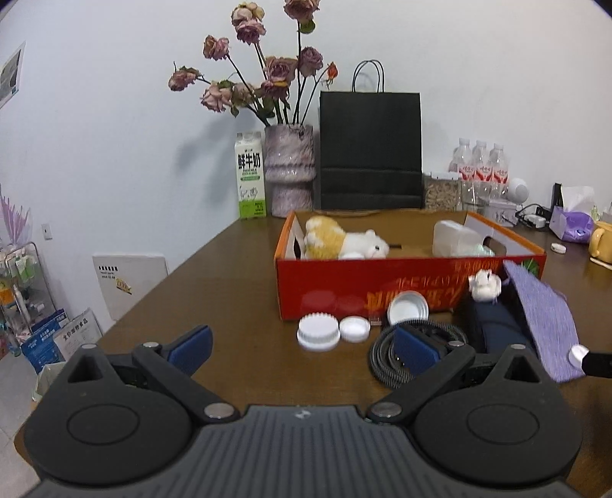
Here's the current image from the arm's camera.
farther one between the plastic container at (455, 239) and the metal lid at (407, 309) = the plastic container
measured depth of the red cardboard box at (383, 283) = 10.9 inches
camera range to the plush toy at (344, 241) = 15.8 inches
